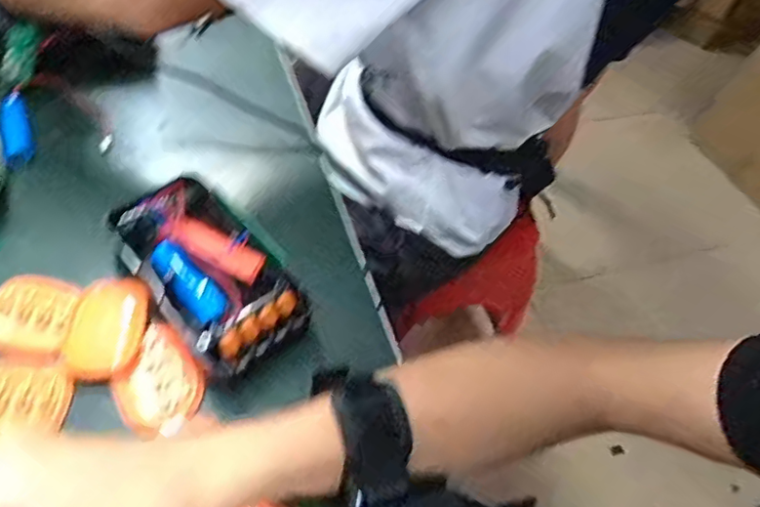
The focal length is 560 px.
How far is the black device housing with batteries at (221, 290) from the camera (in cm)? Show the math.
Opposite edges: (145, 194), (272, 352)
Real span: about 13.4 cm
Span in pixels = sqrt((272 - 145)^2 + (352 - 194)^2) = 203 px
Distance from the camera = focal length * real span / span in pixels = 560 * 13.4 / 203 = 37.0 cm
